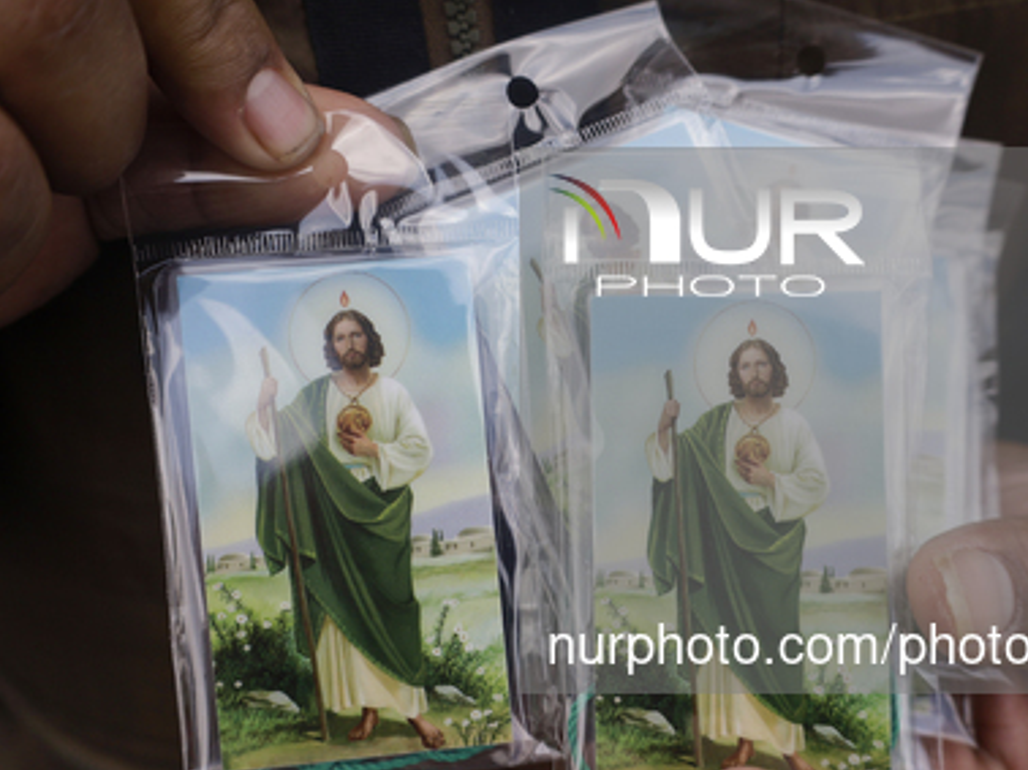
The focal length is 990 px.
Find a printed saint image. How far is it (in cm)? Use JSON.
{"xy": [346, 515], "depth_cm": 16.2}
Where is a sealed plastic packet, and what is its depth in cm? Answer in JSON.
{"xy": [621, 564], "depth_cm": 16.3}
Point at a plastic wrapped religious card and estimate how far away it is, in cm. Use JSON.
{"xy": [735, 461], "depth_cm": 16.4}
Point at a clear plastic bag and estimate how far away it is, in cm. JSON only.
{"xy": [289, 463], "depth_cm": 16.3}
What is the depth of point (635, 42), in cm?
16.8
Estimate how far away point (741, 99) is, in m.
0.173
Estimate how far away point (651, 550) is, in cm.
16.3
